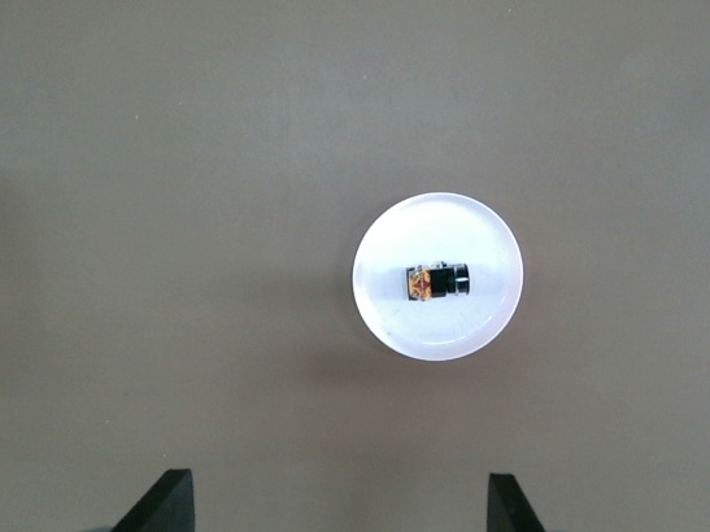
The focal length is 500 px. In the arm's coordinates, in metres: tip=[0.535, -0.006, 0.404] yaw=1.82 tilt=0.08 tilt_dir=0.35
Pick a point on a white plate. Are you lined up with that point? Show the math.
White plate: at (428, 229)
Where the gripper would land: (362, 288)
Error right in the image ≈ 0.075 m
Error up in the image ≈ 0.063 m
Image right, in the arm's axes = (cos(yaw), sin(yaw)) = (cos(1.82), sin(1.82)) = (-0.247, 0.969)
Image up, in the arm's axes = (-sin(yaw), cos(yaw)) = (-0.969, -0.247)
Move = error right × image right + error up × image up = 0.075 × (-0.247, 0.969) + 0.063 × (-0.969, -0.247) = (-0.080, 0.057) m
New position = tip + move = (0.535, -0.006) + (-0.080, 0.057) = (0.455, 0.051) m
Distance to move = √((-0.080)² + 0.057²) = 0.098 m
Lined up (within 0.02 m)? 0.098 ≥ 0.02, so no
